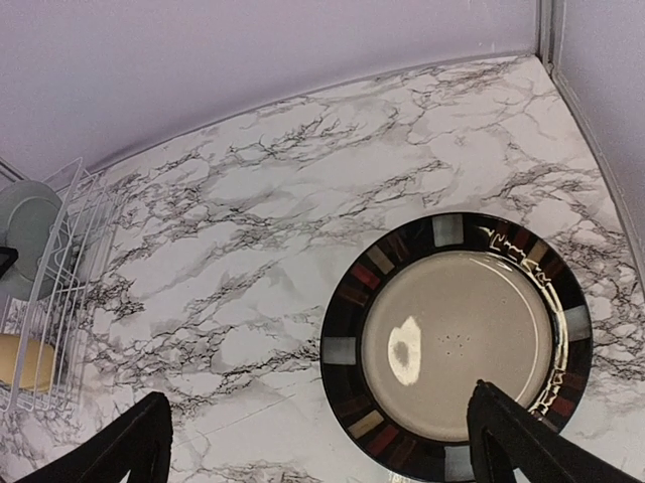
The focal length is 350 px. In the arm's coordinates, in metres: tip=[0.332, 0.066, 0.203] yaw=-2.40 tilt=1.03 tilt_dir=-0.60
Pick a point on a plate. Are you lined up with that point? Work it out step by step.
Plate: pixel (460, 299)
Spot straight below the gripper: (398, 416)
Offset right in the picture ≈ 0.060 m
Offset up in the picture ≈ 0.090 m
Picture right, in the arm's axes = (cos(yaw), sin(yaw)) = (cos(-2.40), sin(-2.40)) = (-0.737, -0.675)
Picture up, in the arm's axes = (-sin(yaw), cos(yaw)) = (0.675, -0.737)
Move = offset right × picture right + offset up × picture up = 0.060 × (-0.737, -0.675) + 0.090 × (0.675, -0.737) = (0.017, -0.107) m
Target = tip + move = (0.332, 0.066) + (0.017, -0.107) = (0.349, -0.041) m
Distance to move = √(0.017² + (-0.107)²) = 0.108 m
Lined up (within 0.02 m)? 0.108 ≥ 0.02, so no
